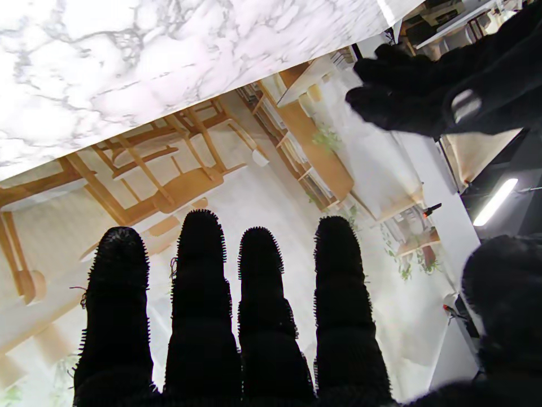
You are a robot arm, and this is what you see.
- Find out if the surface at 529,119 is farther than 9 centimetres from the camera
- Yes.
- What's the camera depth reading for the surface at 455,212?
- 194.9 centimetres.
- What's the spatial distance between the surface at 62,141 and the surface at 447,216?
- 189.5 centimetres.
- How much is the distance from the surface at 63,264 to the surface at 21,200?
- 11.6 centimetres.
- What is the distance between the camera and the surface at 21,200?
- 46.4 centimetres.
- Find the distance between the surface at 62,141 and the camera.
- 35.1 centimetres.
- What's the distance from my viewpoint to the surface at 63,264?
- 46.7 centimetres.
- Which sits further from the lens, the surface at 447,216 or the surface at 367,69?
- The surface at 447,216.
